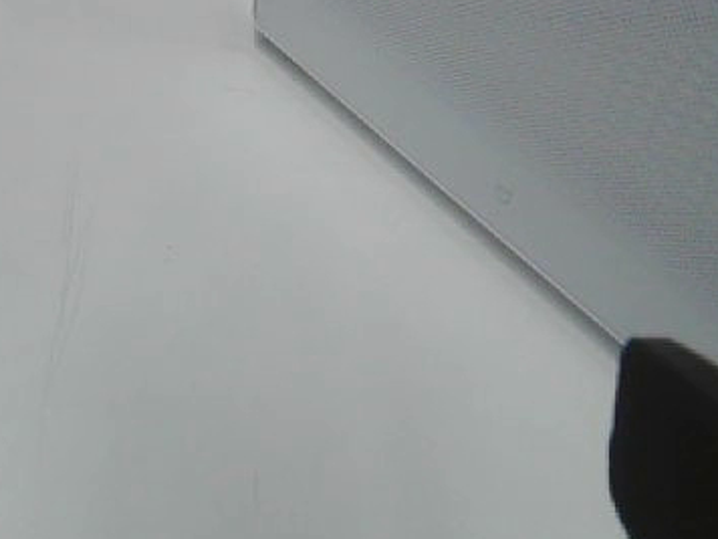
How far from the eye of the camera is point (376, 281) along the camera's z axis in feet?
1.469

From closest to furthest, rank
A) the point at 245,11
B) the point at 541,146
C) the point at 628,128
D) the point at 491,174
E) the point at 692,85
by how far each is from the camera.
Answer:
the point at 692,85 → the point at 628,128 → the point at 541,146 → the point at 491,174 → the point at 245,11

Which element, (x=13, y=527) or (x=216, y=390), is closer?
(x=13, y=527)

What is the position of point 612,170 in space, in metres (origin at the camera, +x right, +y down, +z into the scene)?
(0.097, -0.039, 0.394)

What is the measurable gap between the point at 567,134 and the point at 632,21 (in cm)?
6.0

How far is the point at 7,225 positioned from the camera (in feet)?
1.437

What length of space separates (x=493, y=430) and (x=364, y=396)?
0.172 feet

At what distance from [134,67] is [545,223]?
0.226 metres

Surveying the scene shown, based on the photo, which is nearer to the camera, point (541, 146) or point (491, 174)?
point (541, 146)

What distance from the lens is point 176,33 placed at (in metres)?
0.528

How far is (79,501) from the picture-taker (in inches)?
14.57

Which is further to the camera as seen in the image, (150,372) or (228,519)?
(150,372)

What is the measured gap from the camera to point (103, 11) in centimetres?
53.1

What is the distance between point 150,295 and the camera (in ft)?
1.400

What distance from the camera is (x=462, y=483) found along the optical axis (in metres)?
0.398

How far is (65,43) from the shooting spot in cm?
51.2

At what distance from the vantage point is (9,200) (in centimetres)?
44.6

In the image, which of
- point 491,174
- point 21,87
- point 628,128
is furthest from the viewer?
point 21,87

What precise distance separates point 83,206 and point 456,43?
0.603 ft

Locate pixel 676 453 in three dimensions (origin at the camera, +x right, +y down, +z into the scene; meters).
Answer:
(0.033, 0.019, 0.112)

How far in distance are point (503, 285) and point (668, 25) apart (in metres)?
0.149

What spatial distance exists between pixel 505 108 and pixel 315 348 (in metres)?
0.128

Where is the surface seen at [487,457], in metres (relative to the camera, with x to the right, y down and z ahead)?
(0.049, 0.073, 0.405)
